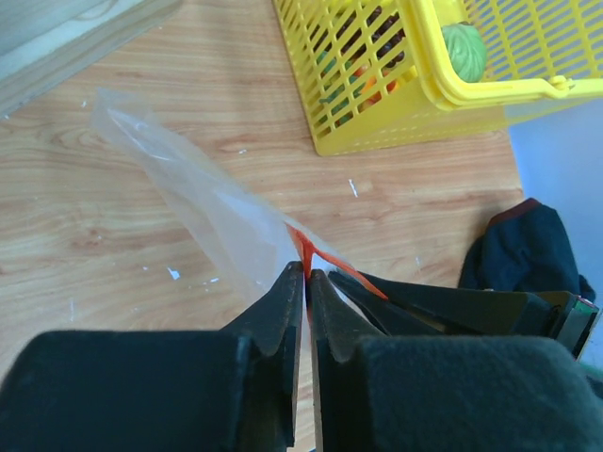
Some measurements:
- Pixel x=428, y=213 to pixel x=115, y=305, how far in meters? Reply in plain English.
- Just about 0.428 metres.
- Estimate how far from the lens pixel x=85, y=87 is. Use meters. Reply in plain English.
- About 0.365 metres.
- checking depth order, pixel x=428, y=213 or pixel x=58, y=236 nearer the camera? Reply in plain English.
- That would be pixel x=58, y=236.
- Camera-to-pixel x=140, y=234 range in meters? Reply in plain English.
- Somewhere near 0.367 metres.
